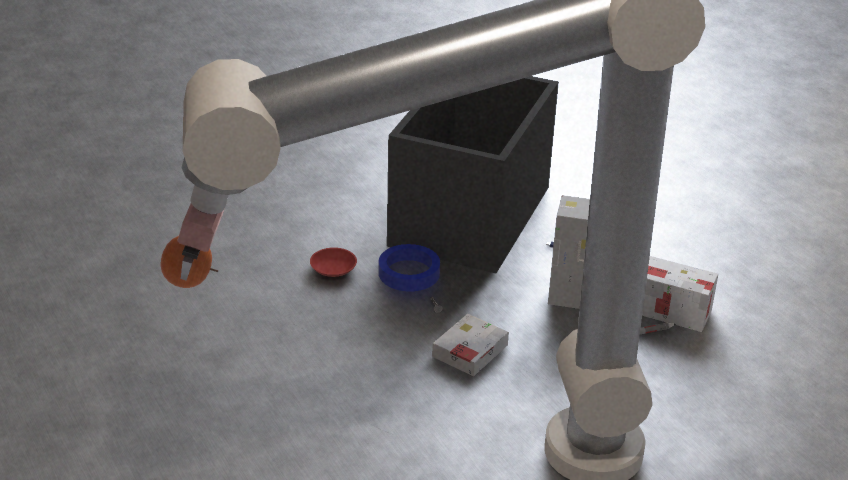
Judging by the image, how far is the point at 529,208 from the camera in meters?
2.377

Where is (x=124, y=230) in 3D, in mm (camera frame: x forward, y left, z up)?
(2331, 520, 16)

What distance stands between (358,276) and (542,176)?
1.339 ft

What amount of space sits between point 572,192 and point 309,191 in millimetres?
484

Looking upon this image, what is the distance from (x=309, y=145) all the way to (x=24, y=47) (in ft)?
2.469

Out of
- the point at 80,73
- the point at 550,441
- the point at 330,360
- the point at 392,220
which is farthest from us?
the point at 80,73

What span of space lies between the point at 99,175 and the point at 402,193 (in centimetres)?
61.3

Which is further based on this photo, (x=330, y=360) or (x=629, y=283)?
(x=330, y=360)

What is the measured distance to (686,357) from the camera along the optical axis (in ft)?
6.837

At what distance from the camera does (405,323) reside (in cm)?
213.5

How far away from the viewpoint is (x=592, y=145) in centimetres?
262.2

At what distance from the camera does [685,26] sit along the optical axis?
147.1 cm

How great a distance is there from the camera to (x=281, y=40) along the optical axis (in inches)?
116.85

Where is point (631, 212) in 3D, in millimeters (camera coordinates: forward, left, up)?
(1623, -251, 33)

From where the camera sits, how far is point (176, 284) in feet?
5.287

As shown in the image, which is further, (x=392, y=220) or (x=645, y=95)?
(x=392, y=220)

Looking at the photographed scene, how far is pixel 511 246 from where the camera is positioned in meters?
2.313
